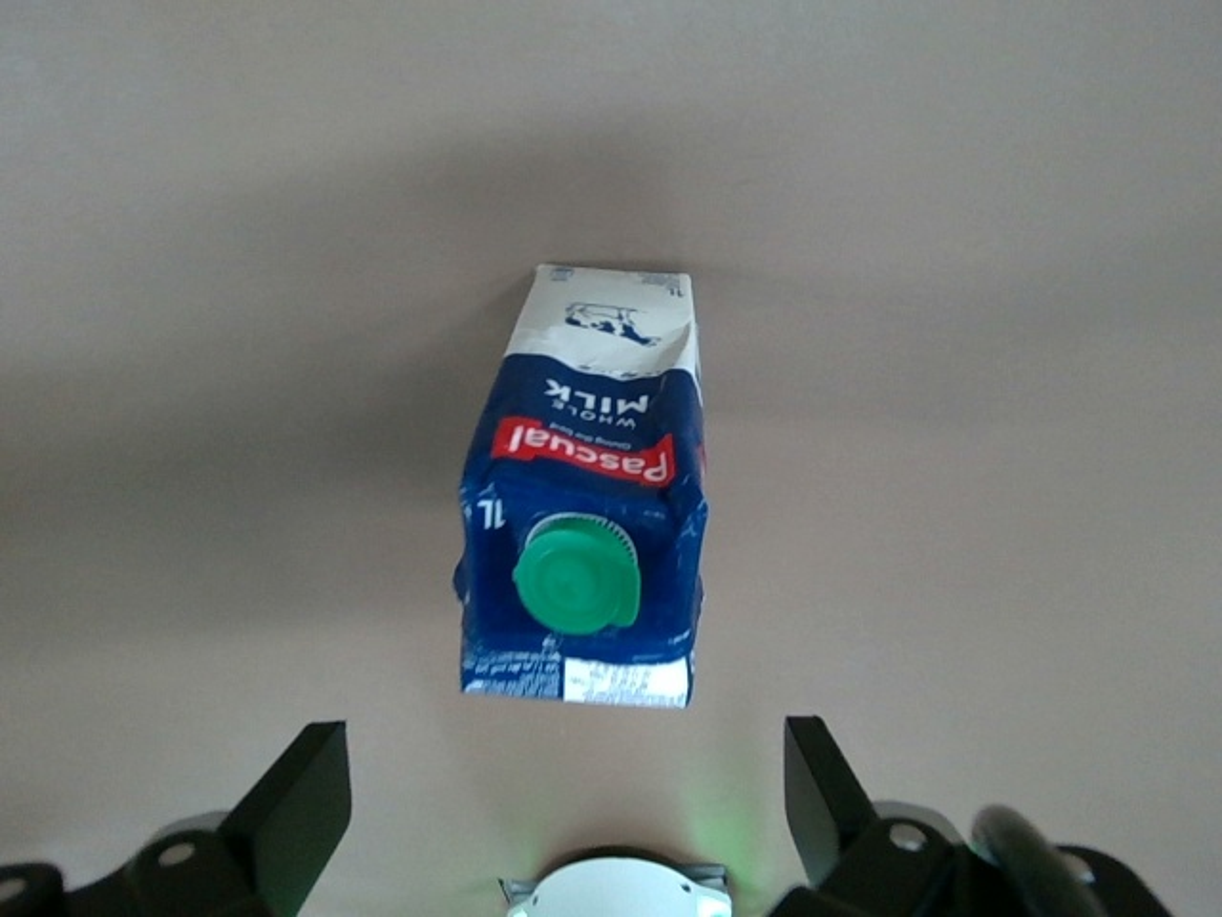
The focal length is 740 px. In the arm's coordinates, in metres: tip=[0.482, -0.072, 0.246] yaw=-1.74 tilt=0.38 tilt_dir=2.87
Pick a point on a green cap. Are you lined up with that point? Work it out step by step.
Green cap: pixel (575, 574)
Where the gripper would land: (580, 605)
Offset right in the picture ≈ -0.001 m
Offset up in the picture ≈ 0.008 m
Picture right, in the arm's axes = (cos(yaw), sin(yaw)) = (cos(-1.74), sin(-1.74)) = (-0.168, -0.986)
Picture up, in the arm's axes = (-sin(yaw), cos(yaw)) = (0.986, -0.168)
Move = offset right × picture right + offset up × picture up = -0.001 × (-0.168, -0.986) + 0.008 × (0.986, -0.168) = (0.008, 0.000) m
New position = tip + move = (0.482, -0.072) + (0.008, 0.000) = (0.490, -0.072) m
Distance to move = √(0.008² + 0.000²) = 0.008 m
Lined up (within 0.02 m)? 0.008 < 0.02, so yes
